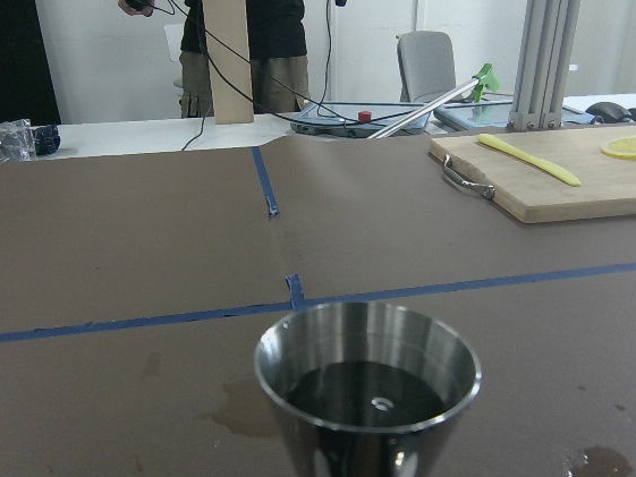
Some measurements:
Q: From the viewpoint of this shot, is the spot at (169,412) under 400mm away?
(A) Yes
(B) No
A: A
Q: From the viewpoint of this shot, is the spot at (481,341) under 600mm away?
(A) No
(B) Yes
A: B
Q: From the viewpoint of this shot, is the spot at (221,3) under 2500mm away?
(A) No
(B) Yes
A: B
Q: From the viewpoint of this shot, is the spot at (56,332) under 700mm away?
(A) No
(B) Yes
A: B
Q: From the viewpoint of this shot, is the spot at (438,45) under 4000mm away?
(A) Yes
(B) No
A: A
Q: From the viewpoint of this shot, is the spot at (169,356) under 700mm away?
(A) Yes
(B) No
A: A
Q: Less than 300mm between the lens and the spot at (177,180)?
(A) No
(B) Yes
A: A
